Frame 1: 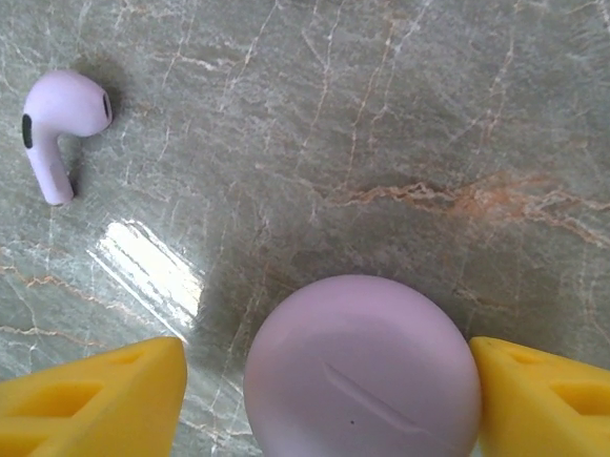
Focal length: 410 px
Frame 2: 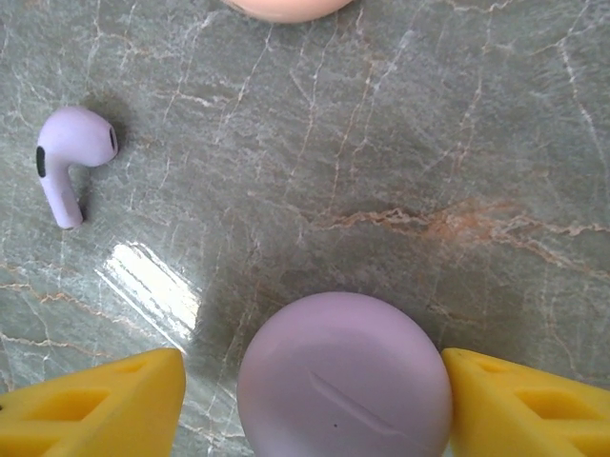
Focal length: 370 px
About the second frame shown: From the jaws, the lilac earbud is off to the left as seen in the photo.
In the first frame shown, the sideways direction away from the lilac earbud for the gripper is right.
